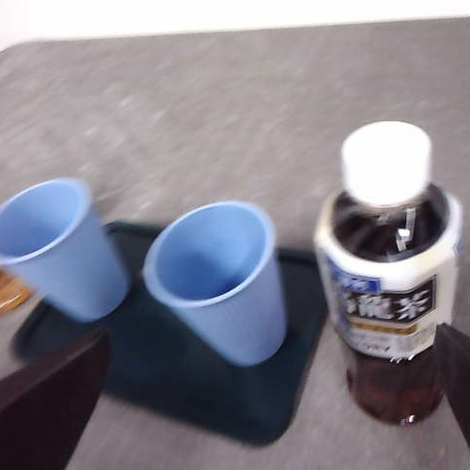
true width of the dark bottle (millimetres): 61
